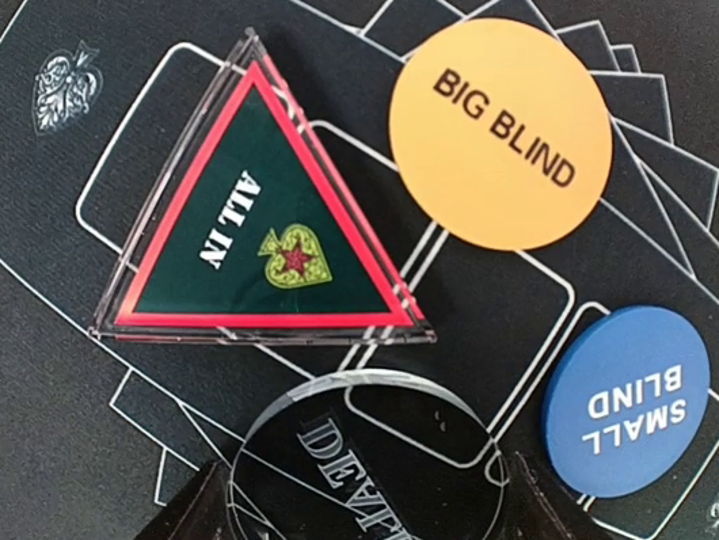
(1) Along the viewing direction, how far away is the surface at 281,259, in cm? Tell me briefly.
Solution: Close to 8.9 cm.
(2) What's the depth of the surface at 406,486 in this frame, in cm? Tell me briefly.
Solution: The surface at 406,486 sits about 9.2 cm away.
(3) How far does the camera sit from the surface at 194,292, in cm? Tell me briefly.
Solution: Looks like 8.9 cm.
(4) How far off is the surface at 654,31 from whoever took this picture, in cm? Tell me briefly.
Solution: Depth: 9.1 cm.
(5) I'd like the distance from the camera to the surface at 253,308. Measure in cm. Tell me briefly.
Solution: It's about 9.0 cm away.
(6) Let me know the depth of the surface at 191,110. Measure in cm. Tell me briefly.
Solution: The surface at 191,110 sits about 8.9 cm away.
(7) What is the true 3D distance from the surface at 654,31 to the surface at 253,308, in cm? Tell me briefly.
Solution: About 11.6 cm.
(8) Report the point-to-point distance between the surface at 194,292 and the surface at 191,110. Measure in cm. Tell me briefly.
Solution: Just about 3.7 cm.
